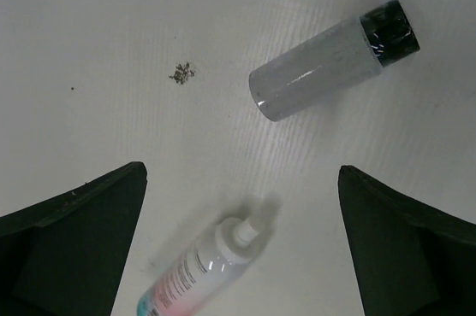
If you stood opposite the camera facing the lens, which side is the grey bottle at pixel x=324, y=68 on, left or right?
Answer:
Left
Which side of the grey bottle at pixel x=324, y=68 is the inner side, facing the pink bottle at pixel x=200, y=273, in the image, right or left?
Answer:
Left
